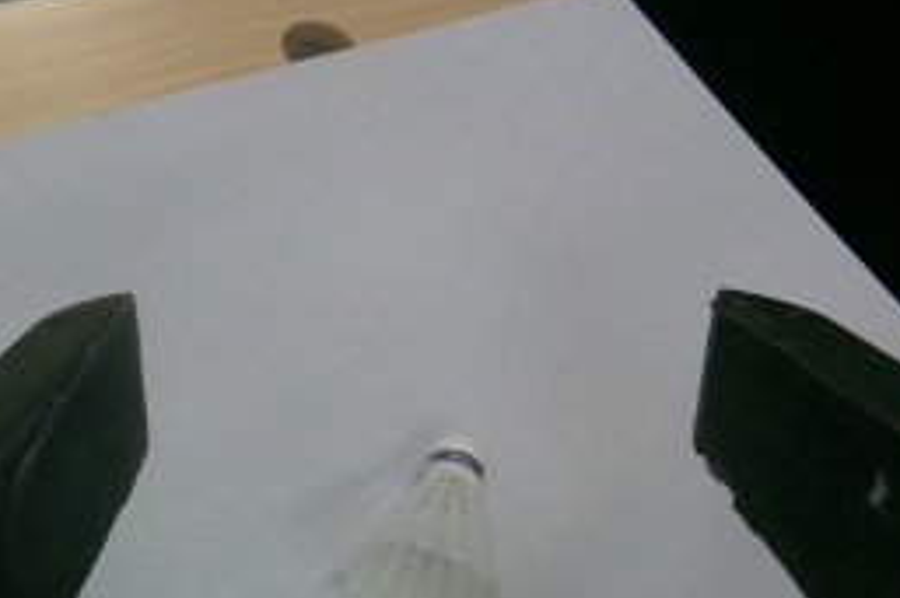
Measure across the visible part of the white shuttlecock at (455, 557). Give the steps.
Actual size ≈ 5.6 cm
Endpoints: (397, 510), (500, 594)
Size in pixels = √((500 − 397)² + (594 − 510)²) = 133 px
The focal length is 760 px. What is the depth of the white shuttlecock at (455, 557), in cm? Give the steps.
Depth = focal length × actual size / size in pixels = 760 × 5.6 / 133 = 32.0 cm
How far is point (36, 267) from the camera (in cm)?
33.4
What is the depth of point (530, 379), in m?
0.384
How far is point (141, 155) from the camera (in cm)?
37.6
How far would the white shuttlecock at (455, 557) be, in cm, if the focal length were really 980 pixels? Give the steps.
Depth = focal length × actual size / size in pixels = 980 × 5.6 / 133 = 41.3 cm
